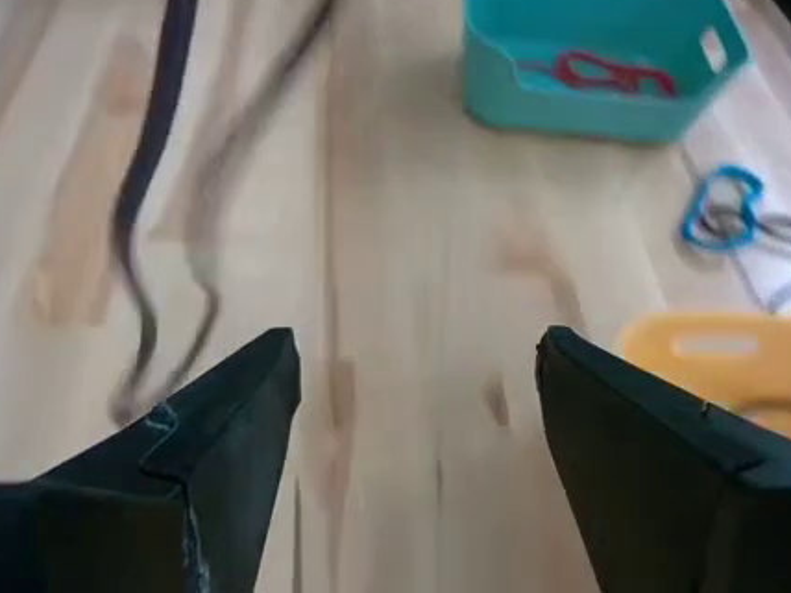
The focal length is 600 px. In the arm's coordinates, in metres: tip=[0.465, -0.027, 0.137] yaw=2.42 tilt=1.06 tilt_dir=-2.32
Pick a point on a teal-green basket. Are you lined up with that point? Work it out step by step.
Teal-green basket: at (594, 41)
Where the gripper would land if lowered vertically: (379, 555)
Offset right in the picture ≈ 0.142 m
Offset up in the picture ≈ 0.310 m
Picture right, in the arm's axes = (cos(yaw), sin(yaw)) = (cos(2.42), sin(2.42)) = (-0.751, 0.661)
Picture up, in the arm's axes = (-sin(yaw), cos(yaw)) = (-0.661, -0.751)
Move = offset right × picture right + offset up × picture up = 0.142 × (-0.751, 0.661) + 0.310 × (-0.661, -0.751) = (-0.312, -0.139) m
Goal = tip + move = (0.465, -0.027) + (-0.312, -0.139) = (0.153, -0.166) m
Distance to move = √((-0.312)² + (-0.139)²) = 0.342 m
Lined up (within 0.02 m)? 0.342 ≥ 0.02, so no
